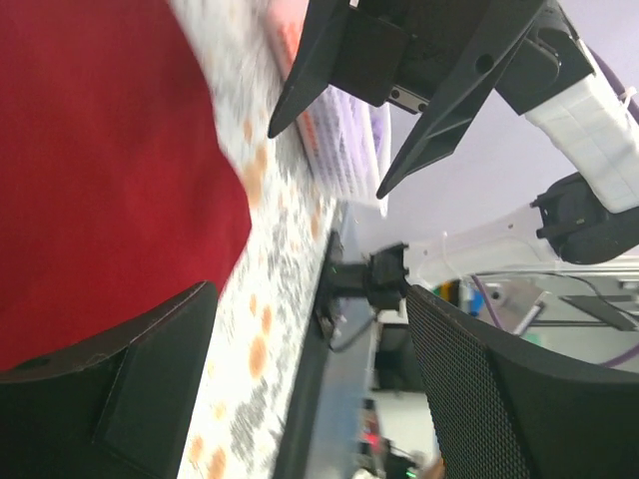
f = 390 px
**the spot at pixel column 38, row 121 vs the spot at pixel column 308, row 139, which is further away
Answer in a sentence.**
It would be the spot at pixel column 308, row 139.

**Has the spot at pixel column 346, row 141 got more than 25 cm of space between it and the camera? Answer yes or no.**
yes

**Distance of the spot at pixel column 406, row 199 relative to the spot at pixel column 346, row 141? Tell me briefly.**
About 39.8 cm apart.

